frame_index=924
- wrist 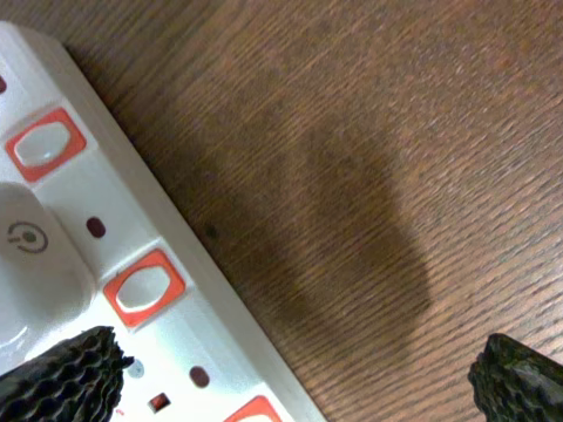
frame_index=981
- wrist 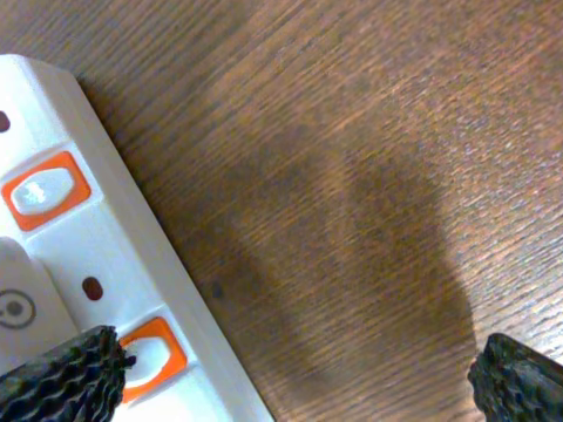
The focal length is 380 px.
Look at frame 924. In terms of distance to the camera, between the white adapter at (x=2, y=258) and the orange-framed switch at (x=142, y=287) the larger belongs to the orange-framed switch.
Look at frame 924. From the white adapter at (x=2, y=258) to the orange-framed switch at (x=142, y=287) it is four centimetres.
